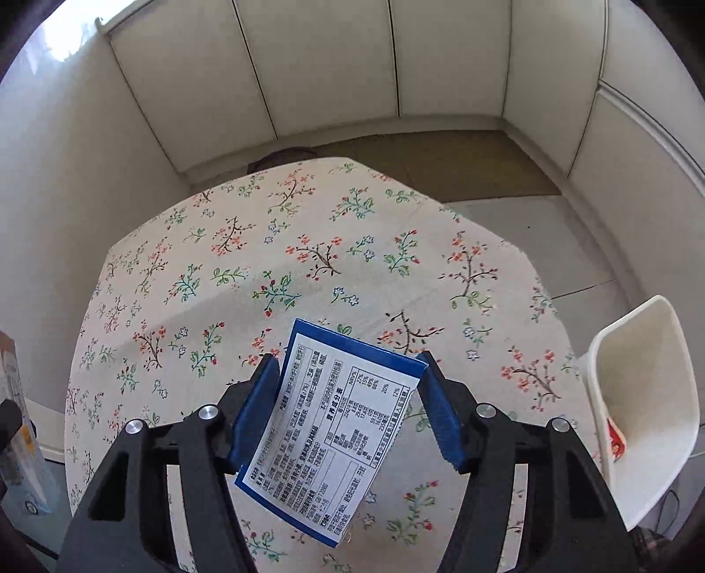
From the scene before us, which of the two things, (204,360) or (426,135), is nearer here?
(204,360)

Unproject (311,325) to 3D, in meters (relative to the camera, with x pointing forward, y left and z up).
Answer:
(0.114, 0.015, -0.014)

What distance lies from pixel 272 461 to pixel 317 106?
2.862 feet

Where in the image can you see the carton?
[12,374]

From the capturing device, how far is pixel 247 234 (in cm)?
27.7

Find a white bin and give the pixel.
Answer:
(647,404)

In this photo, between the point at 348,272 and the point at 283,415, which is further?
the point at 348,272

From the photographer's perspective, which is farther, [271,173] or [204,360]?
[271,173]

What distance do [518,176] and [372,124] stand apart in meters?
0.503

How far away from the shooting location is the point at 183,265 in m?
0.269

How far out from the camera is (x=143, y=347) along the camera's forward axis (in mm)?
227

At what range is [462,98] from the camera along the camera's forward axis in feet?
2.217

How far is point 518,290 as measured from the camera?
208 millimetres

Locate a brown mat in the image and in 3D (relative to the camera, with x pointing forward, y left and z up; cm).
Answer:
(440, 162), at (71.5, -28.0, 38.6)

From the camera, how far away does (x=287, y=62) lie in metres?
0.543

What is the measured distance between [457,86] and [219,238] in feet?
2.820

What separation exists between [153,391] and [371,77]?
876mm

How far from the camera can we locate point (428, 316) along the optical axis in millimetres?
209

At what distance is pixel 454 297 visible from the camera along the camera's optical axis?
0.702ft

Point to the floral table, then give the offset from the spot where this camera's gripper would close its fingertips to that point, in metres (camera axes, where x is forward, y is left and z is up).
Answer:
(309, 247), offset (0.127, 0.037, 0.079)

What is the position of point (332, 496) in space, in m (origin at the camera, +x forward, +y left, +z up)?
(0.084, 0.006, -0.080)
